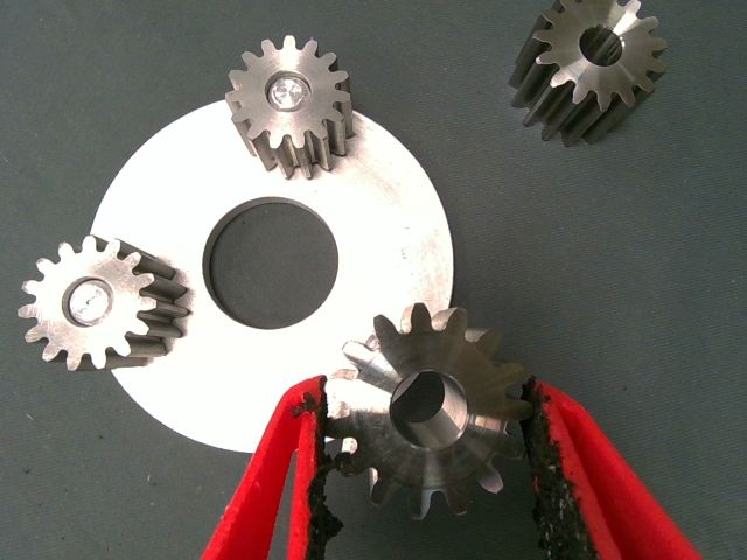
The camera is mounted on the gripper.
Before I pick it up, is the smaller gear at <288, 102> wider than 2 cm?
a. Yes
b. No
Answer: a. Yes
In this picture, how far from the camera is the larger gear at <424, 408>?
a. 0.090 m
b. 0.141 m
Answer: a. 0.090 m
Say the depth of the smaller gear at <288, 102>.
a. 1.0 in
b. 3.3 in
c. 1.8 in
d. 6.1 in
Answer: d. 6.1 in
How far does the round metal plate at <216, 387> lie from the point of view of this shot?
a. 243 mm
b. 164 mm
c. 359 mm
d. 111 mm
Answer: b. 164 mm
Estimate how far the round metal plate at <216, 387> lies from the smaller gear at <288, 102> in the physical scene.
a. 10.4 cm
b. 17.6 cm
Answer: a. 10.4 cm
